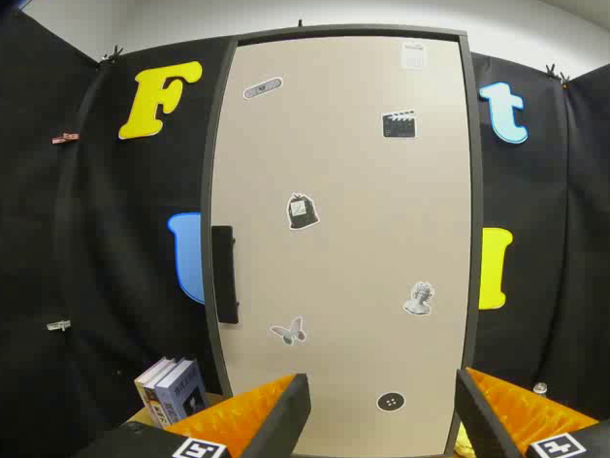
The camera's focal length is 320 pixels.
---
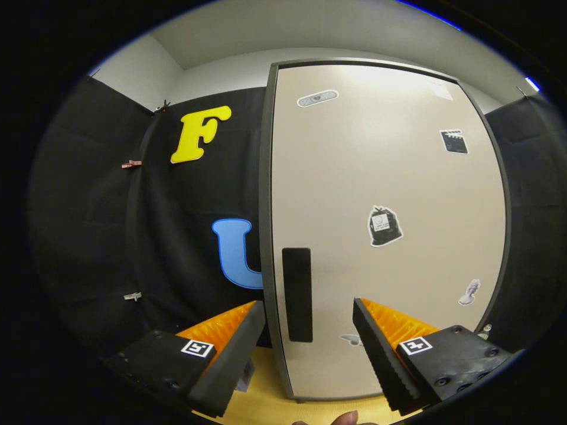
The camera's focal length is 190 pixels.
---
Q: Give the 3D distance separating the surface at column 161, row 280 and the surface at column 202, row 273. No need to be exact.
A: 269 millimeters
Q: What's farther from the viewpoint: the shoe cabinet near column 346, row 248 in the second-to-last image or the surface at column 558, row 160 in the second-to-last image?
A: the surface at column 558, row 160 in the second-to-last image
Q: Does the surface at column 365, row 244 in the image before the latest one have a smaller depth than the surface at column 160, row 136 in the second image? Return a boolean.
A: true
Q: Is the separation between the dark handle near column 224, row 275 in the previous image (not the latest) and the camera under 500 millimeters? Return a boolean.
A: true
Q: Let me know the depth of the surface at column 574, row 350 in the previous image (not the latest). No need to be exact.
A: 672 millimeters
